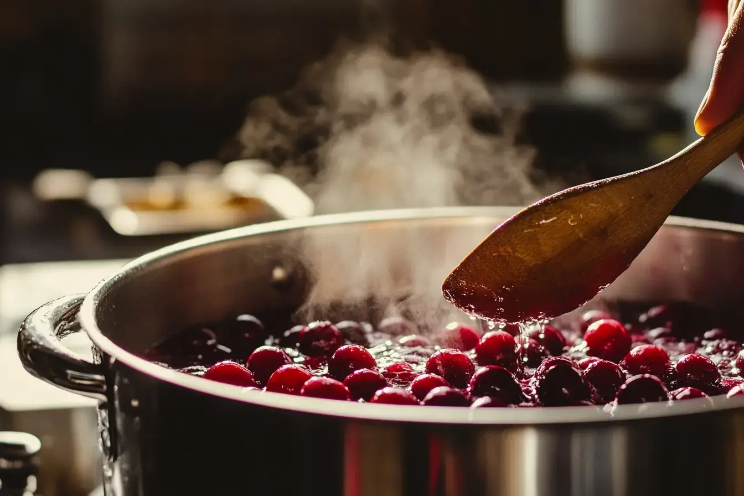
(1) Determine the length of the dark red cranberry at (642, 390).
Solution: 17 millimetres.
